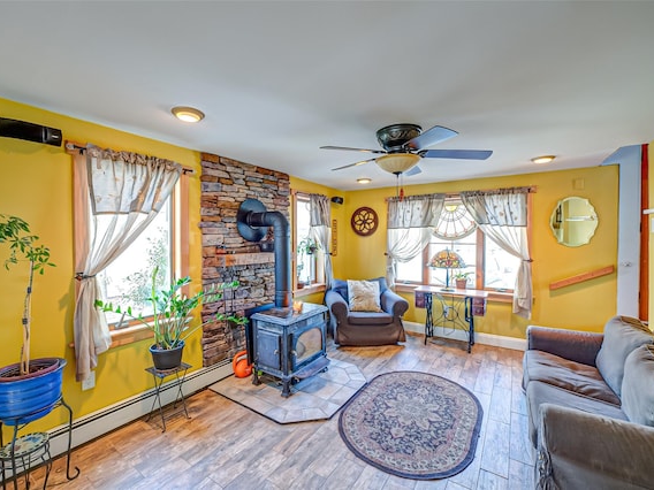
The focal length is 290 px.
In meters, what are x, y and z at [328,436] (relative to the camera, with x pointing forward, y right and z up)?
(2.31, 0.01, -1.51)

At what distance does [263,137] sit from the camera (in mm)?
2596

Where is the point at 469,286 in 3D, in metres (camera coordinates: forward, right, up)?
(4.56, 2.17, -0.64)

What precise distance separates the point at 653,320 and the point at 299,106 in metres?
3.69

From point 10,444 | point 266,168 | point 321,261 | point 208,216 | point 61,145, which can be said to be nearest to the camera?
point 10,444

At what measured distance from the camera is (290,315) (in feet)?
9.99

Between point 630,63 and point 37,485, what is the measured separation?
4.23 m

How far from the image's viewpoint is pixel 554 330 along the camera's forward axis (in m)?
2.92

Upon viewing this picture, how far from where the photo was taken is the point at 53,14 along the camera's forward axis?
1133 mm

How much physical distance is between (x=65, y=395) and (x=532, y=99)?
12.8 ft

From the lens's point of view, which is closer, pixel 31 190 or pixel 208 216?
pixel 31 190

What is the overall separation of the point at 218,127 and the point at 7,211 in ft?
4.92

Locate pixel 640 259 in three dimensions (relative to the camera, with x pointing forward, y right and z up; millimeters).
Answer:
(3562, 3676, -167)

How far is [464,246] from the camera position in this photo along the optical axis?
461cm

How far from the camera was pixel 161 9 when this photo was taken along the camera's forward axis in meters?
1.12

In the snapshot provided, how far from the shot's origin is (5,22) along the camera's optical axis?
1.17 metres

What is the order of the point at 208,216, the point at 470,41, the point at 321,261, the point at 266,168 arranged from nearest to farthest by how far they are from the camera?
the point at 470,41, the point at 208,216, the point at 266,168, the point at 321,261

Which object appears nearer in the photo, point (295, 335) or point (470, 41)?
point (470, 41)

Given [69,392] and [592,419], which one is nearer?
[592,419]

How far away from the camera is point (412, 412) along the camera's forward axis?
2644 mm

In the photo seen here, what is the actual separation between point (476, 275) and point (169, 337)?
13.6 feet

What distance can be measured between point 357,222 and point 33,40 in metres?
4.60

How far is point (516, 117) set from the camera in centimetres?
223
